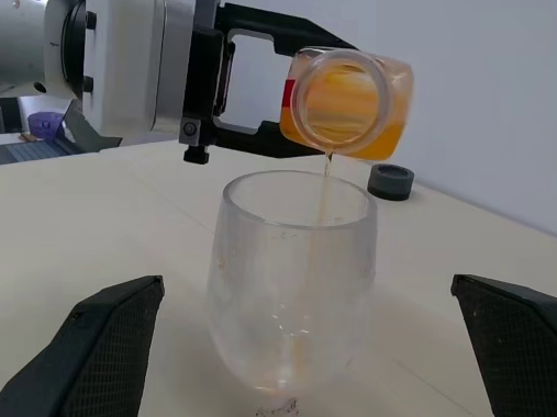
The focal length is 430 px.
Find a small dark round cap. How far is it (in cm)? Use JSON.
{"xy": [389, 181], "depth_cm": 61.7}
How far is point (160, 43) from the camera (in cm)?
15.9
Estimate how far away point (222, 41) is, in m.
0.169
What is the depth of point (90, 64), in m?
0.164
